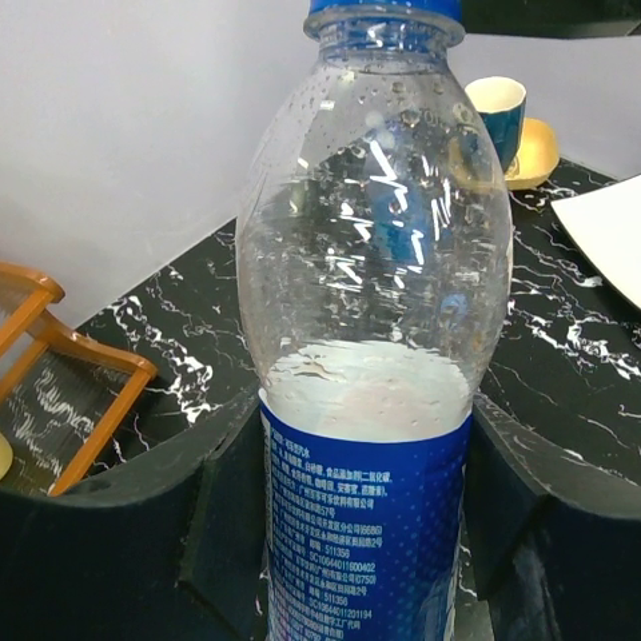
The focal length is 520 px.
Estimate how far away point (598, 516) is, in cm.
5.5
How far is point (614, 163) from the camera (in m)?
0.738
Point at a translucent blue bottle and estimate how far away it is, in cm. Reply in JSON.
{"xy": [374, 239], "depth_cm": 9.4}
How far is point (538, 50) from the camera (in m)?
0.744
